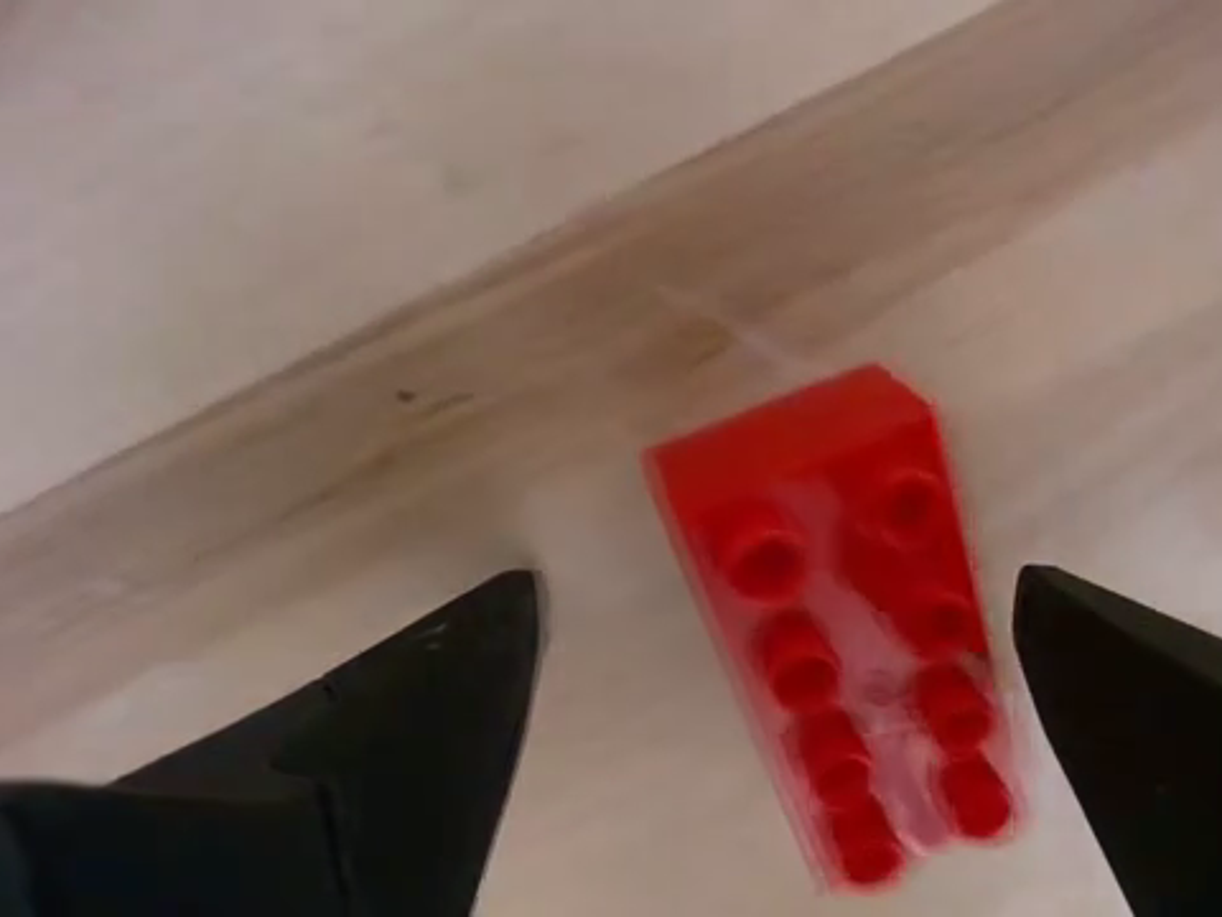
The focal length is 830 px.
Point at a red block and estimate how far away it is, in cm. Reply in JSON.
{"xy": [841, 612], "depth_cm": 9.6}
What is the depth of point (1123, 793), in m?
0.082
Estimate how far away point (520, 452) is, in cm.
10.5
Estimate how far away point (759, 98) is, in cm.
9.3
